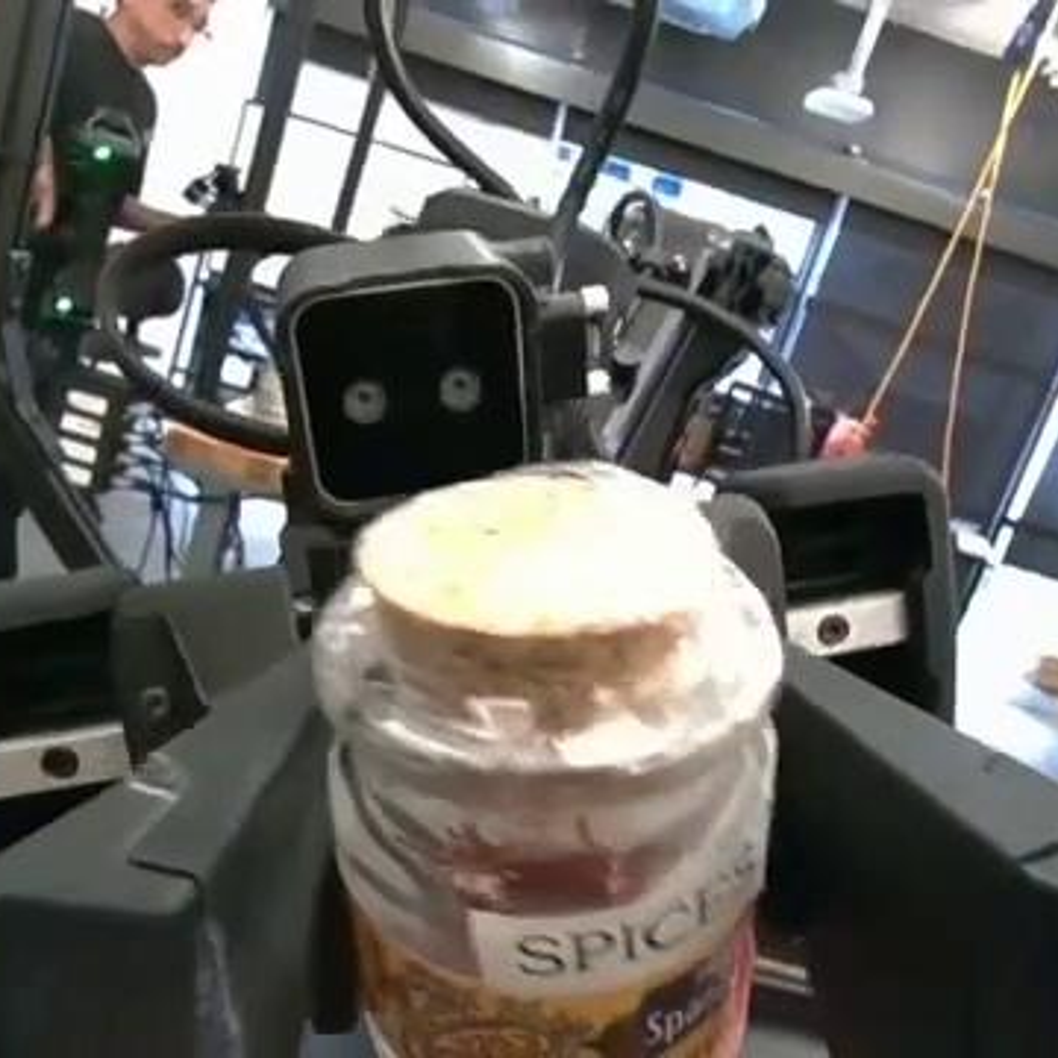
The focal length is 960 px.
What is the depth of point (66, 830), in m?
0.06
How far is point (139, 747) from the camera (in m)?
0.15
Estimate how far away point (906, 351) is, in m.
3.82
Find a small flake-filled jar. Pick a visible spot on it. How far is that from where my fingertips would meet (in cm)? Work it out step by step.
Where the fingertips would meet: at (570, 683), depth ≈ 10.9 cm
Small flake-filled jar: at (551, 650), depth ≈ 6.8 cm
Forward = object depth − fingertip depth = 6.8 − 10.9 = -4.1 cm
Right of the fingertips ≈ -0.5 cm
Down from the fingertips ≈ -0.9 cm
Straight-line distance = √(forward² + right² + down²) = √((-4.1)² + (-0.5)² + (-0.9)²) = 4.2 cm
